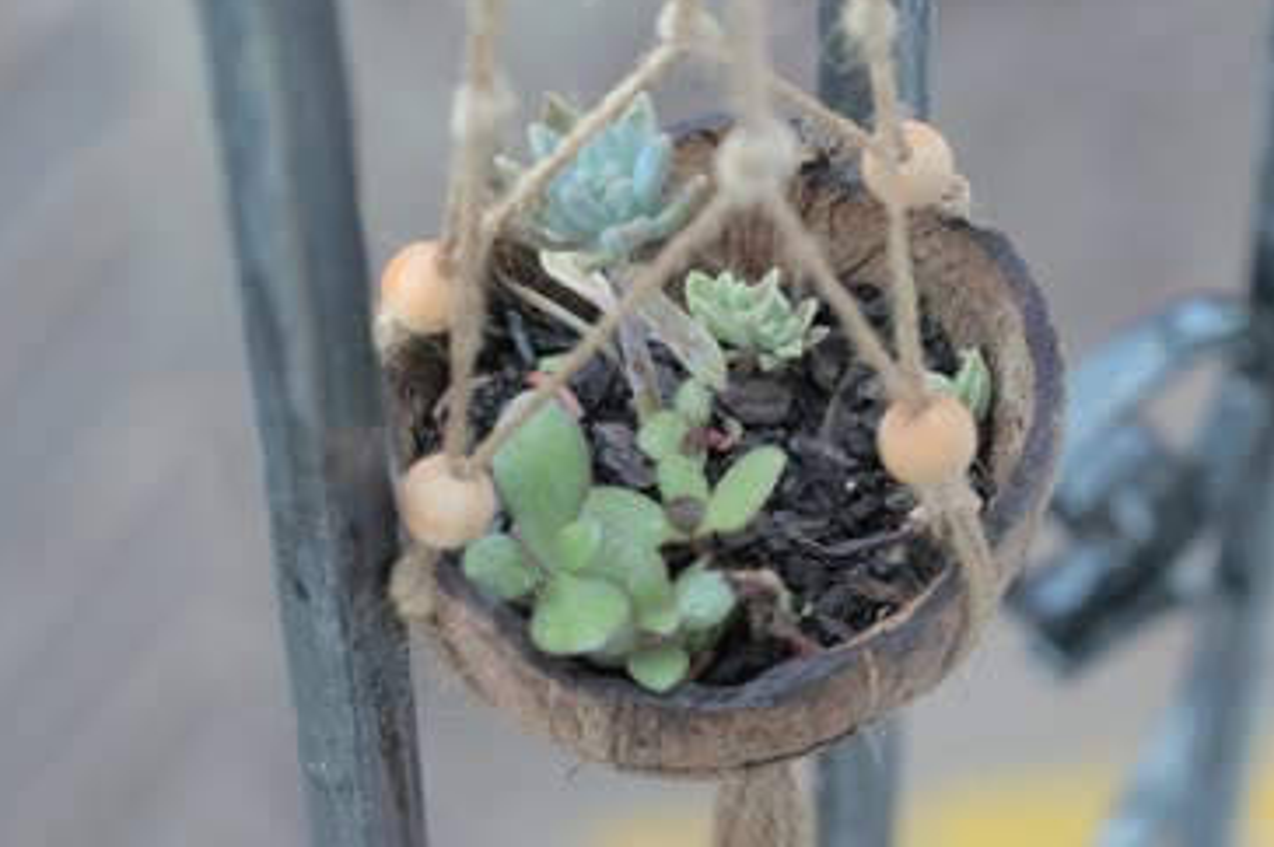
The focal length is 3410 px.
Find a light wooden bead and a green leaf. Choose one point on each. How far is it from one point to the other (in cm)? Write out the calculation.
Light wooden bead: pixel (446, 505), depth ≈ 56.4 cm
Green leaf: pixel (544, 474), depth ≈ 59.6 cm
Gap in the image plane ≈ 1.5 cm
Depth gap = 59.6 − 56.4 = 3.2 cm
Distance = √(gap in the image plane² + depth gap²) = √(1.5² + 3.2²) = 3.5 cm
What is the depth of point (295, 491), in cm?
55.6
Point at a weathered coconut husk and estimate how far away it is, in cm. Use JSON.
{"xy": [841, 670], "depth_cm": 57.1}
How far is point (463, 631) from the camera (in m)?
0.580
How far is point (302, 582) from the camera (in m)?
0.569
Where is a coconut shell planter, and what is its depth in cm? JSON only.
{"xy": [729, 463], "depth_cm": 64.6}
